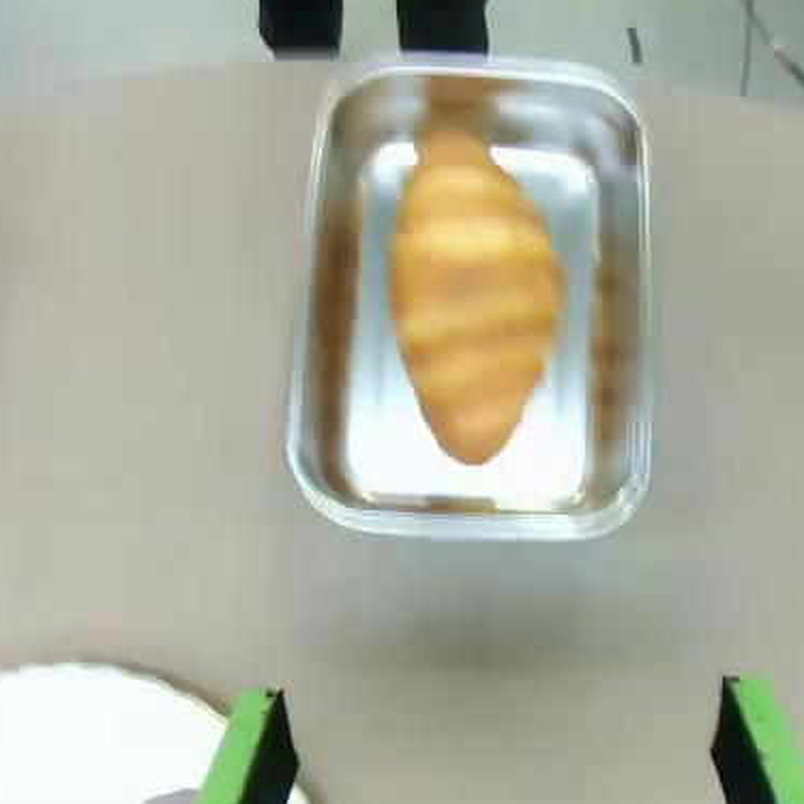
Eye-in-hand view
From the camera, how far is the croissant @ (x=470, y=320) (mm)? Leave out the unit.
279
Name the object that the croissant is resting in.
A rectangular metal tray
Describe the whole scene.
A golden-brown croissant lies in a shiny rectangular metal container on a beige-grey surface. Part of a white plate shows at the lower left, and two green and black gripper fingers reach in from the bottom corners. Two dark shapes and a pale floor are visible beyond the far edge of the surface.
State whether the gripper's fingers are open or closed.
The gripper's fingers are spread wide open.
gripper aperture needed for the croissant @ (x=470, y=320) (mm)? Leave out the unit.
65
